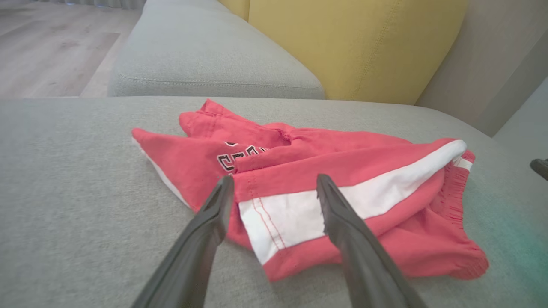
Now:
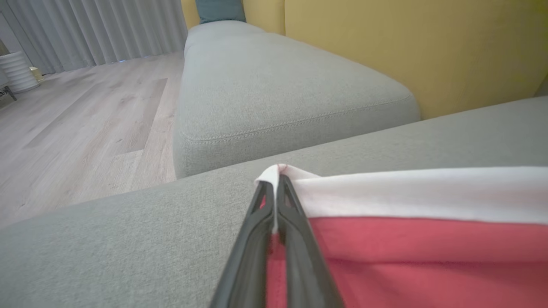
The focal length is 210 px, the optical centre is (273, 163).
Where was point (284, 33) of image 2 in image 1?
[247, 19]
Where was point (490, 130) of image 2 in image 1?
[341, 106]
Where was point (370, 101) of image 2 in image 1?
[285, 82]
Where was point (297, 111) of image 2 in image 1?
[224, 75]
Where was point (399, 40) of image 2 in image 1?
[323, 44]
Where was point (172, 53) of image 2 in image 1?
[131, 10]
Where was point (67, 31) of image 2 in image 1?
out of view
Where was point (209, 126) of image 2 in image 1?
[143, 69]
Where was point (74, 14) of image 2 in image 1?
out of view
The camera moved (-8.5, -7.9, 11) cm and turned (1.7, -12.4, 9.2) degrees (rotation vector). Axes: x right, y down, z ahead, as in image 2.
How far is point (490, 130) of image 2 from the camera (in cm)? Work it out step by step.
In image 1: (341, 106)
Lens distortion: too large to triangulate
Estimated depth ≈ 25.3 cm
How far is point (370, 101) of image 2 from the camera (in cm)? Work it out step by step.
In image 1: (285, 82)
Lens distortion: small
With the camera's turn undone = (285, 82) rotated by (-1.7, 12.4, -9.2) degrees = (318, 82)
Shift in x = 318 - 370 = -52 px
Pixels from centre = 318 - 273 = 45 px
Depth = (focal length × move right - pixels from centre × move ahead) / shift = (210 × (-8.5) - 45 × 11) / (-52) = (-1785 - 495) / (-52) = -2280 / (-52) = 43.8 cm
